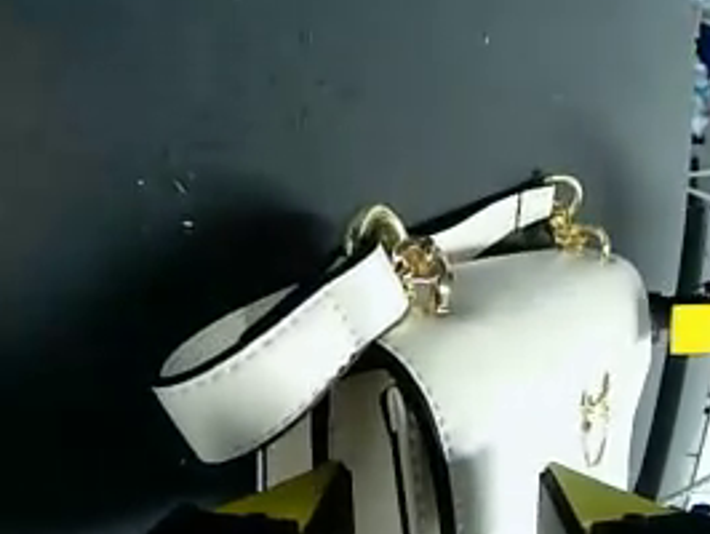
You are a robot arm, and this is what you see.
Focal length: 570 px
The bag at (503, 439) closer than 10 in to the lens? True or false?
true
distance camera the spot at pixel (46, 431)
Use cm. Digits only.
9.5
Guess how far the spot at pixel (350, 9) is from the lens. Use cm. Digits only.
14.4
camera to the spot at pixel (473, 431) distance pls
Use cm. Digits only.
12.1
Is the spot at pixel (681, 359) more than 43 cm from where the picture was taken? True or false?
true
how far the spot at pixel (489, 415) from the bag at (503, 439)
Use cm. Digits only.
0.9
